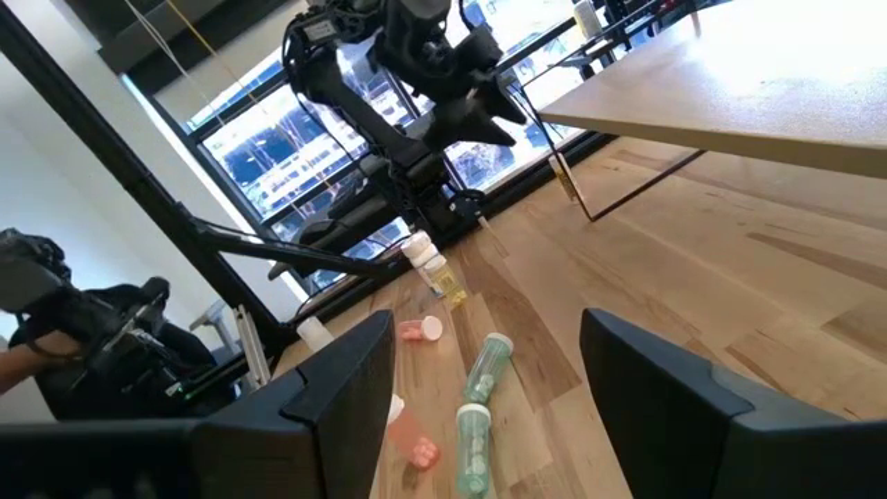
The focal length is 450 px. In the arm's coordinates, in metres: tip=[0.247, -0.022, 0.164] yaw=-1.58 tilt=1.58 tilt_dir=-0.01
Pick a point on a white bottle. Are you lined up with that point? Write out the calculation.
White bottle: at (417, 248)
Going straight down, the gripper lands: below the image
Error right in the image ≈ -0.110 m
Error up in the image ≈ 0.405 m
Image right, in the arm's axes = (cos(yaw), sin(yaw)) = (cos(-1.58), sin(-1.58)) = (-0.009, -1.000)
Image up, in the arm's axes = (-sin(yaw), cos(yaw)) = (1.000, -0.009)
Move = error right × image right + error up × image up = -0.110 × (-0.009, -1.000) + 0.405 × (1.000, -0.009) = (0.406, 0.106) m
Target = tip + move = (0.247, -0.022) + (0.406, 0.106) = (0.653, 0.084) m
Length of the move = √(0.406² + 0.106²) = 0.420 m
Lined up (within 0.02 m)? 0.420 ≥ 0.02, so no
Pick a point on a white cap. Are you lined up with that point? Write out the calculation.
White cap: at (501, 337)
Going straight down, the gripper lands: below the image
Error right in the image ≈ -0.053 m
Error up in the image ≈ 0.260 m
Image right, in the arm's axes = (cos(yaw), sin(yaw)) = (cos(-1.58), sin(-1.58)) = (-0.009, -1.000)
Image up, in the arm's axes = (-sin(yaw), cos(yaw)) = (1.000, -0.009)
Move = error right × image right + error up × image up = -0.053 × (-0.009, -1.000) + 0.260 × (1.000, -0.009) = (0.260, 0.051) m
Target = tip + move = (0.247, -0.022) + (0.260, 0.051) = (0.507, 0.029) m
Length of the move = √(0.260² + 0.051²) = 0.265 m
Lined up (within 0.02 m)? 0.265 ≥ 0.02, so no
